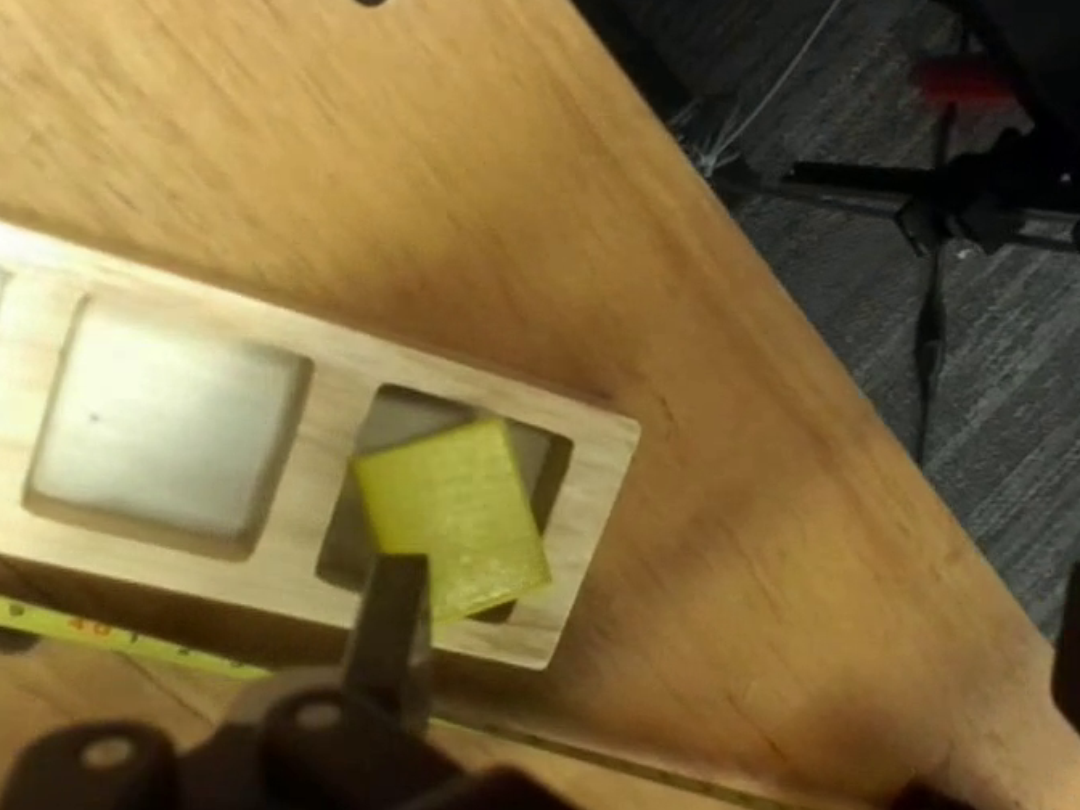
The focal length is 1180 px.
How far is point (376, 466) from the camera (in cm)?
20.3
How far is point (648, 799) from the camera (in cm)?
26.2
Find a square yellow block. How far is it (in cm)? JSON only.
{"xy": [441, 482], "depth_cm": 20.5}
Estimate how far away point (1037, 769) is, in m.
0.294
